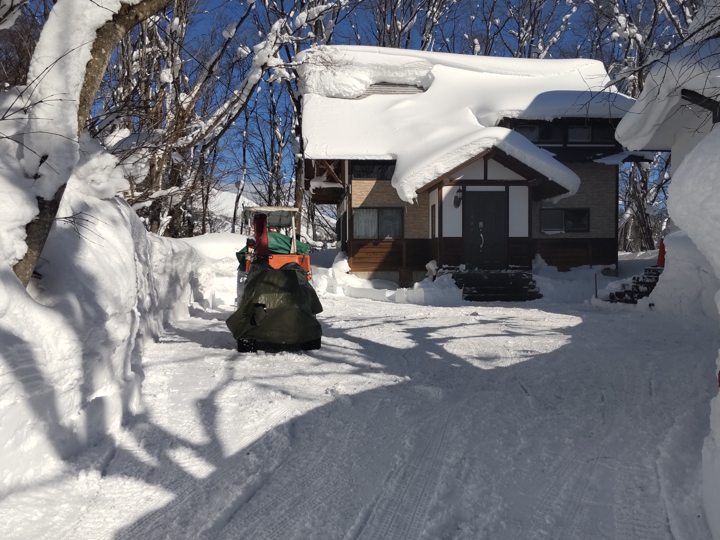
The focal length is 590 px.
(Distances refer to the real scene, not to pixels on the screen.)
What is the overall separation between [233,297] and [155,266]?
18.6ft

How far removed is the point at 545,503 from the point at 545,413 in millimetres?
1606

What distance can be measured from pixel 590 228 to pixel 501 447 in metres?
17.6

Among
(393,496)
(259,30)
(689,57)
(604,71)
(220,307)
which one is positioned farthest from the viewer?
(259,30)

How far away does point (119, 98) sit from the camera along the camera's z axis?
10.7m

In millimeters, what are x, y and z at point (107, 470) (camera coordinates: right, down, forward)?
(-1529, 1212, 3619)

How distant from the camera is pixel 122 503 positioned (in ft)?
10.5

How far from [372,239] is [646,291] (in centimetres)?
944

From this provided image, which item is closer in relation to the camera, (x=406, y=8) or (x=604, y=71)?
(x=604, y=71)

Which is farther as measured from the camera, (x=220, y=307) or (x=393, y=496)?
(x=220, y=307)

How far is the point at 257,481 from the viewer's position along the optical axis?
3.43 metres

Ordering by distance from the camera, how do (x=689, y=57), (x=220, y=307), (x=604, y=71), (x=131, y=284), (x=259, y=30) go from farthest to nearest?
(x=259, y=30) > (x=604, y=71) > (x=220, y=307) > (x=689, y=57) > (x=131, y=284)

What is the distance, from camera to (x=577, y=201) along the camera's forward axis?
19979mm

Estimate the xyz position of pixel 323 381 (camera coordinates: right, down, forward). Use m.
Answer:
(-0.34, 1.06, 5.62)

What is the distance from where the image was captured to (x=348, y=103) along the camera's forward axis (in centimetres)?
2205

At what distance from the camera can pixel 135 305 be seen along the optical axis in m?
5.62

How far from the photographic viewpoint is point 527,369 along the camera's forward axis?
6.13 m

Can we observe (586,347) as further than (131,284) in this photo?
Yes

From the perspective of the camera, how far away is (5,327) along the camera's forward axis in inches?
128

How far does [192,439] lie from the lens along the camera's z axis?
163 inches

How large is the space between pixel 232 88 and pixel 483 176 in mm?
7781

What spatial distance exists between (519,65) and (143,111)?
19456 mm

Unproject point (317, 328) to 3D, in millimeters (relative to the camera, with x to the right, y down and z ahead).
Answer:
(-498, 690, 6934)
